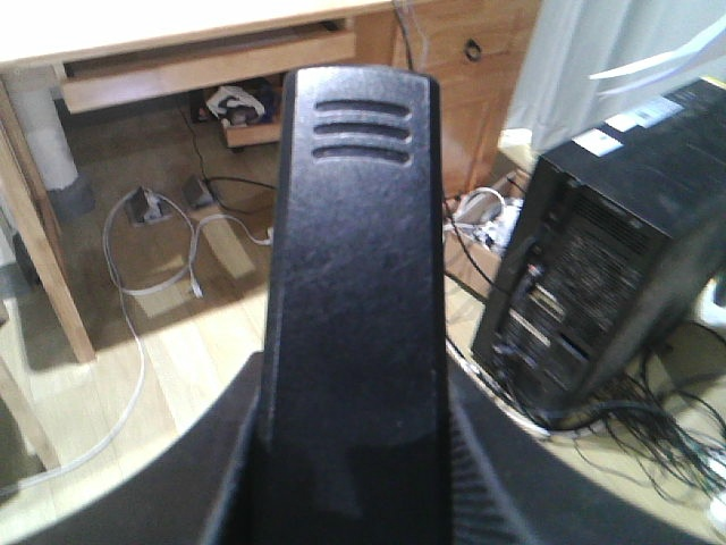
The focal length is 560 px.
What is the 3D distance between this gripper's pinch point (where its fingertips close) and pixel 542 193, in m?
0.923

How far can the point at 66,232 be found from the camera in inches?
61.36

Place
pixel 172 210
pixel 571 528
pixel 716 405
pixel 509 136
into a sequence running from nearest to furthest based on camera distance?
pixel 571 528 < pixel 716 405 < pixel 172 210 < pixel 509 136

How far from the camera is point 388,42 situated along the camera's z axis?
3.731ft

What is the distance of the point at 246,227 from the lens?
5.322 feet

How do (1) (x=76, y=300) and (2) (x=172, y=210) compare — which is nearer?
(1) (x=76, y=300)

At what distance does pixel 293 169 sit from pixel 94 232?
1.618 meters

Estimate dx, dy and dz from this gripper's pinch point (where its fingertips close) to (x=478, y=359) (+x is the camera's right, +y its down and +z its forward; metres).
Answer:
(0.307, 0.234, 1.214)

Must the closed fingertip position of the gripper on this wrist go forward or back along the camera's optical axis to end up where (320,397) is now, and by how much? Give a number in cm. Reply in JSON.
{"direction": "back", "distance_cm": 2.7}

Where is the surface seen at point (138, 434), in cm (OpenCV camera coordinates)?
(-43.1, 38.0, 114.9)

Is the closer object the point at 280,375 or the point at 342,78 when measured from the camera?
the point at 280,375

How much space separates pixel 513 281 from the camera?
1122 millimetres

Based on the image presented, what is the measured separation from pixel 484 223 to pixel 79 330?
1.059 meters

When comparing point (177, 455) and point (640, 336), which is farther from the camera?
point (640, 336)

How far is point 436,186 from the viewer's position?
0.109m

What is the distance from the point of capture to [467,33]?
1.199 meters

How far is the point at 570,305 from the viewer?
1037 millimetres

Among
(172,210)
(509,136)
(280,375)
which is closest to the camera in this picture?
(280,375)

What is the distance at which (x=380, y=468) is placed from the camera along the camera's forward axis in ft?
0.293

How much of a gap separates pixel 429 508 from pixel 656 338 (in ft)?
4.688

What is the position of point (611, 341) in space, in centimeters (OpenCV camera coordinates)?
(47.0, 16.6, 100.4)

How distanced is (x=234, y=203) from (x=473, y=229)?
28.17 inches

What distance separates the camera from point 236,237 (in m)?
1.592

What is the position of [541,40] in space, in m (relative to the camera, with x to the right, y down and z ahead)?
(0.607, -0.659, 1.769)

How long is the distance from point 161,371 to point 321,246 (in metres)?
1.260

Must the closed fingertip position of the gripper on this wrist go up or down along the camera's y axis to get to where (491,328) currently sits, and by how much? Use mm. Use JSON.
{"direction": "down", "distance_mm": 148}
